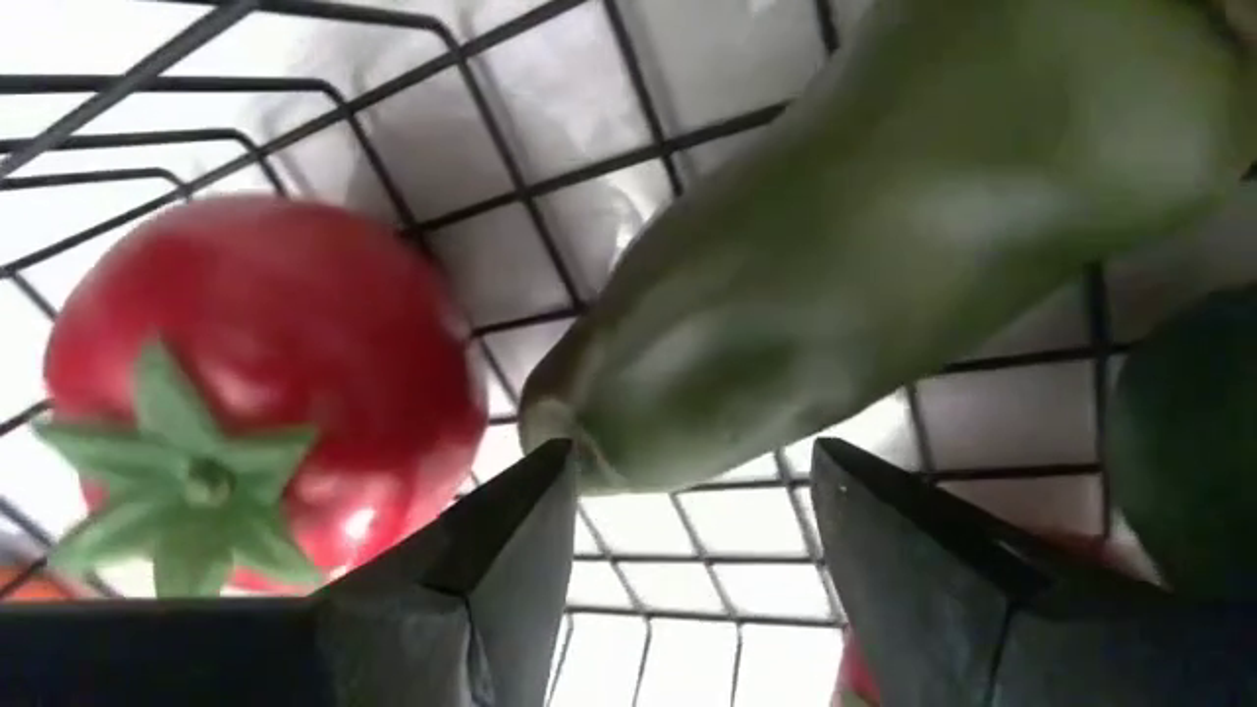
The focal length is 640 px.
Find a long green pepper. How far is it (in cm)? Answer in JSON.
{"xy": [884, 218], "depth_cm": 8.7}
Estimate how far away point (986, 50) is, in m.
0.078
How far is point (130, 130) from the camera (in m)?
0.160
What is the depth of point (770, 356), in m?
0.097
